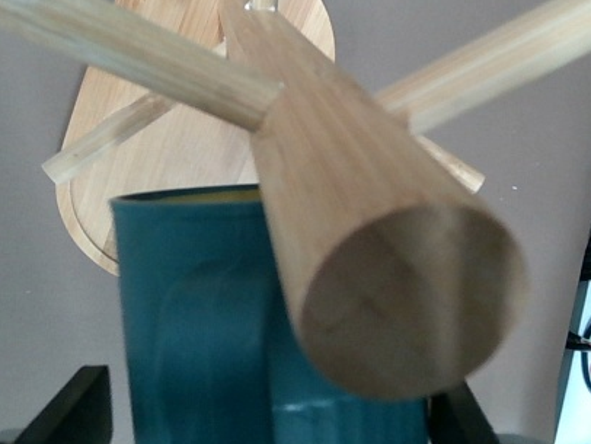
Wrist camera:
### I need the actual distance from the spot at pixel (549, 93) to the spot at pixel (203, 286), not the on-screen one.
13.0 inches.

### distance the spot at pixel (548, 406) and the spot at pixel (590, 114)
10.6 inches.

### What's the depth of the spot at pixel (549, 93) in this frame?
14.3 inches.

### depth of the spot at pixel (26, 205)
13.6 inches.

